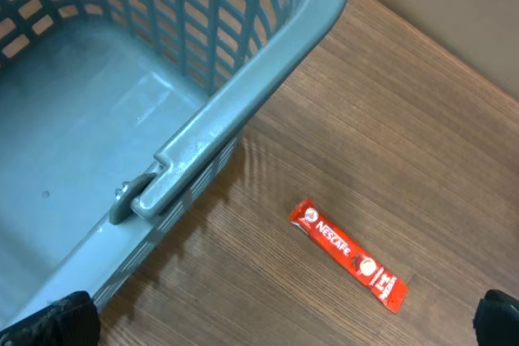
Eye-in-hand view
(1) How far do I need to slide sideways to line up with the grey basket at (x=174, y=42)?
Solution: left 11.2 centimetres
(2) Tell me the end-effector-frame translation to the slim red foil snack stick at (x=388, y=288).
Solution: right 11.0 centimetres, down 22.3 centimetres, forward 25.3 centimetres
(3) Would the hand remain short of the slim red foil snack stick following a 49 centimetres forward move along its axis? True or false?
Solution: false
